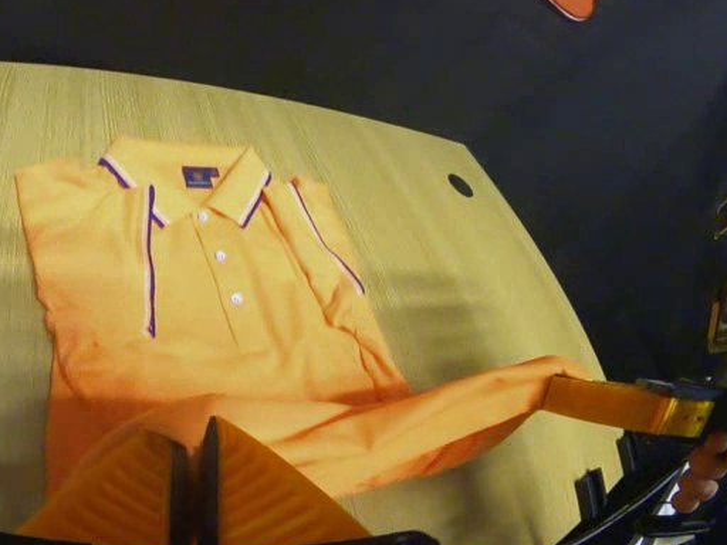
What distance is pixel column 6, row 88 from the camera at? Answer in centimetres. The depth is 37.0 centimetres.
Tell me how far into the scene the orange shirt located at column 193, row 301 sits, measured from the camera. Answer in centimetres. 34.7 centimetres from the camera.
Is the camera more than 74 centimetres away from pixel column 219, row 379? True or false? false
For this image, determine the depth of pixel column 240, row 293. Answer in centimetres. 38.0 centimetres.
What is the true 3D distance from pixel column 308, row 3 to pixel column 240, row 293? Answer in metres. About 0.419 metres.
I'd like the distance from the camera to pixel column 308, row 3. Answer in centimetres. It's 48.2 centimetres away.
